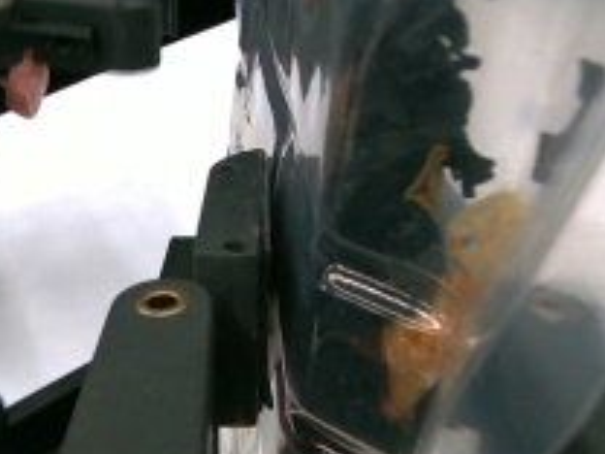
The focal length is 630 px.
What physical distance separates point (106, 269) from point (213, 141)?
11.7 centimetres

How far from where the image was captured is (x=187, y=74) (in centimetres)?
47.6

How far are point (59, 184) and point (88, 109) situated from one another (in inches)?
3.80

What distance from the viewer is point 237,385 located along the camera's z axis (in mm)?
84

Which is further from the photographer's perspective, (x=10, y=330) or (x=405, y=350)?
(x=10, y=330)

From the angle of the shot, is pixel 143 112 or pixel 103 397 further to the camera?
pixel 143 112

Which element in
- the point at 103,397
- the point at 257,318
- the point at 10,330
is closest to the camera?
the point at 103,397

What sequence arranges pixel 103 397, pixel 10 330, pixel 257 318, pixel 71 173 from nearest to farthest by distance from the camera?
pixel 103 397 → pixel 257 318 → pixel 10 330 → pixel 71 173

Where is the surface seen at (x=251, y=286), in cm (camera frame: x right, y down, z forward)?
(-0.7, 0.7, 8.1)

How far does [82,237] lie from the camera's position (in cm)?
33.9

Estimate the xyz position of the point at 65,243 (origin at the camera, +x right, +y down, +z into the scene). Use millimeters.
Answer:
(-128, 9, 337)

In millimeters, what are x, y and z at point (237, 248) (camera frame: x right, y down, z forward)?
(-9, 3, 83)

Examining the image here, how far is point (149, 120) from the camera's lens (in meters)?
0.428

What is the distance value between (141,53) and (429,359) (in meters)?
0.147

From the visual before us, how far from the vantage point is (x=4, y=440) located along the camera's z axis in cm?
6.1

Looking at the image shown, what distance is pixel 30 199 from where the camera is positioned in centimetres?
37.5

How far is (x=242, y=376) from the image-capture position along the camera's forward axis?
0.273 feet

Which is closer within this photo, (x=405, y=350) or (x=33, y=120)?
(x=405, y=350)

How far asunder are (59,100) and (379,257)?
466 millimetres

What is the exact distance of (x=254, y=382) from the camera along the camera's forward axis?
83 mm

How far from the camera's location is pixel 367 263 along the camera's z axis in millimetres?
68

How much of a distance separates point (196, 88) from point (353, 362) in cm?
40.8

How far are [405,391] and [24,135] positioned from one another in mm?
431
